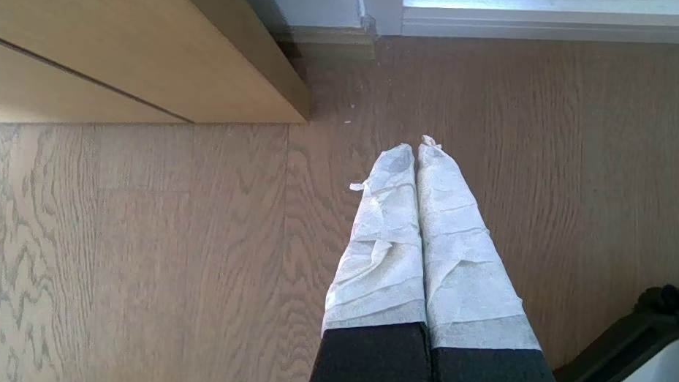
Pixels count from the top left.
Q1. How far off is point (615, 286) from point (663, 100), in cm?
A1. It comes to 25 cm.

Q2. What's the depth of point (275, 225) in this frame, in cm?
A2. Its depth is about 64 cm.

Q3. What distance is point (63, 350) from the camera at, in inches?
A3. Point (63, 350) sits about 26 in away.

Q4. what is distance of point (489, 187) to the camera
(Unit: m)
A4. Point (489, 187) sits about 0.62 m away.

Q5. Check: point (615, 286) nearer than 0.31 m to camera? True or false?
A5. false

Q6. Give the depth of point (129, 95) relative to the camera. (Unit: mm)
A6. Approximately 493 mm.

